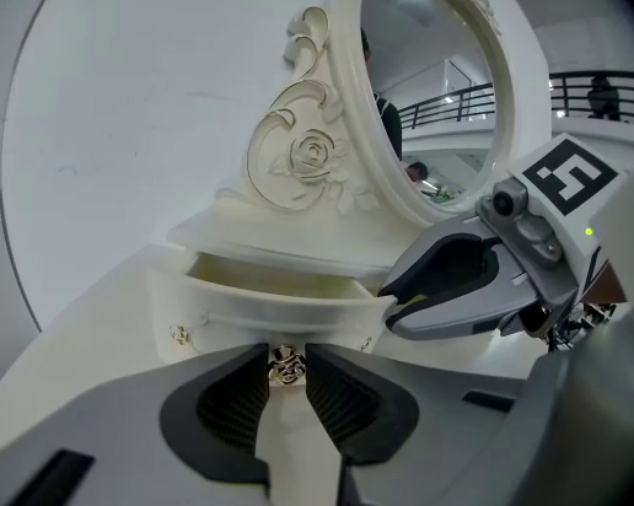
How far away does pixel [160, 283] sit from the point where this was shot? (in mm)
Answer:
About 91 mm from the camera.
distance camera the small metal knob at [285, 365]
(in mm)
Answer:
Around 109 mm.
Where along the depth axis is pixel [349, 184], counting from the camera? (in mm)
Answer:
Its depth is about 269 mm.
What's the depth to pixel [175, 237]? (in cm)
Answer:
12.1 cm.
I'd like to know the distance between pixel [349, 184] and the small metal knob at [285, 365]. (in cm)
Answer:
approx 24.7 cm
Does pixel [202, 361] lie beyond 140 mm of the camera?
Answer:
No
